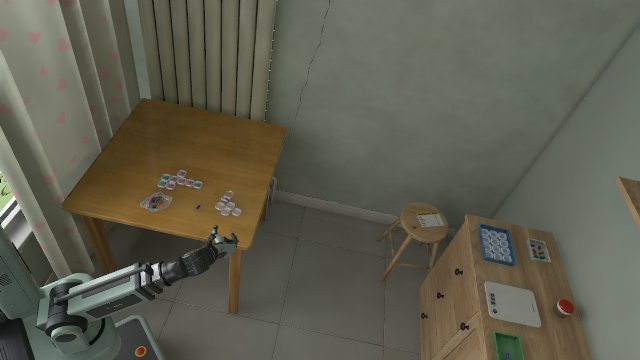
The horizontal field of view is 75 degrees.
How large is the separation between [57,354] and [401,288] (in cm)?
189.8

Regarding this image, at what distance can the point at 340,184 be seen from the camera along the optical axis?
279.7 centimetres

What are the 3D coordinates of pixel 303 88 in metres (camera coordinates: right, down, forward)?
(-0.091, -0.503, 2.306)

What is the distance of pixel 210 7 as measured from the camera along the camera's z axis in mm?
1946

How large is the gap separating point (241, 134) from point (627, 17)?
187.6cm

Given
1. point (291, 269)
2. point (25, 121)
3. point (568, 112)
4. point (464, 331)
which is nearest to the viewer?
point (25, 121)

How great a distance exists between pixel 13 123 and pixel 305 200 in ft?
5.890

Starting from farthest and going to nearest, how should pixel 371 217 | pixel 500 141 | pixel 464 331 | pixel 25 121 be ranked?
pixel 371 217 > pixel 500 141 > pixel 464 331 > pixel 25 121

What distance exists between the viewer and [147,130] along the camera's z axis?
217.0 cm

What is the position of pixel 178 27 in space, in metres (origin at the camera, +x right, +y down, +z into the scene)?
(-0.688, -0.741, 2.039)

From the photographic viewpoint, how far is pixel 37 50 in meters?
1.536

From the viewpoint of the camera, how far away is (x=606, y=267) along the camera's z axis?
171.9 centimetres

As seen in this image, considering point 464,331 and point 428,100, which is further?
point 428,100

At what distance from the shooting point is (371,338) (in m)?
2.402

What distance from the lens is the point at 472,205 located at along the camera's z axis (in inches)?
108.97

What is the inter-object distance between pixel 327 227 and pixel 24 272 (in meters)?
1.871

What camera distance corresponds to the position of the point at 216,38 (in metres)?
2.057

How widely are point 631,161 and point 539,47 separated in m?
0.650

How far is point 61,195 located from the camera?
1786mm

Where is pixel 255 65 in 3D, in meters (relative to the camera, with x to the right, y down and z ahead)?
(-0.329, -0.584, 2.138)

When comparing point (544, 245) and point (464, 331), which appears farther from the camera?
point (544, 245)

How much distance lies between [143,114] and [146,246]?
0.823m

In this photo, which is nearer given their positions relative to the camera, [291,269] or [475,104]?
[475,104]
